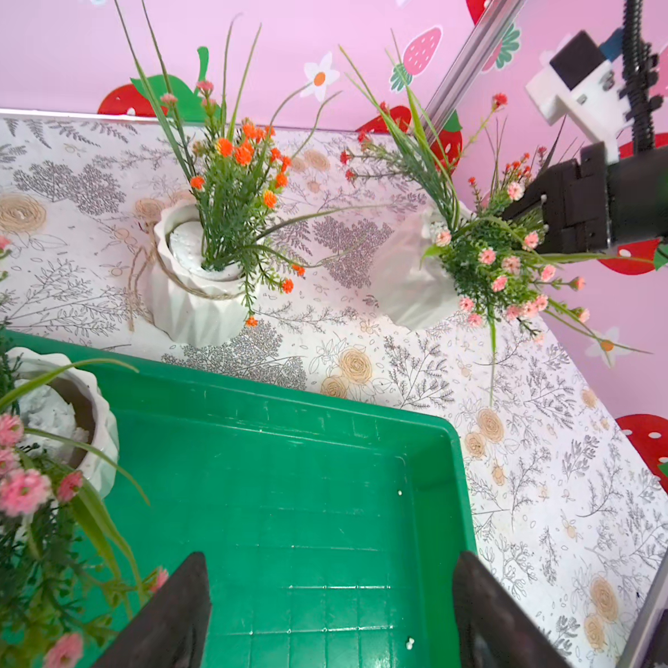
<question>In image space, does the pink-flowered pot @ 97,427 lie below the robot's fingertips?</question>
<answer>no</answer>
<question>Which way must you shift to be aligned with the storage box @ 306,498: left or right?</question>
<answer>left</answer>
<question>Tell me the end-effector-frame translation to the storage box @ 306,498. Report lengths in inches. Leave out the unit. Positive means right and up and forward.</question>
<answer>[-0.9, -6.0, 6.4]</answer>
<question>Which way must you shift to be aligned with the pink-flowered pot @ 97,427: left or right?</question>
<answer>left</answer>
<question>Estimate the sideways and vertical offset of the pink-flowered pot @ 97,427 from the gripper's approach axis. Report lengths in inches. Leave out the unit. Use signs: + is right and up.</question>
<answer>[-5.3, -1.8]</answer>
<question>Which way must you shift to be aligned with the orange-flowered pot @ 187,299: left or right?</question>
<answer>left</answer>
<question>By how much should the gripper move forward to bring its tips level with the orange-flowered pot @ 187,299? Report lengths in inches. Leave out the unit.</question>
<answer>8.1</answer>
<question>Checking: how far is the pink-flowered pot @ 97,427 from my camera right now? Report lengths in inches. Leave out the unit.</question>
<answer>8.4</answer>
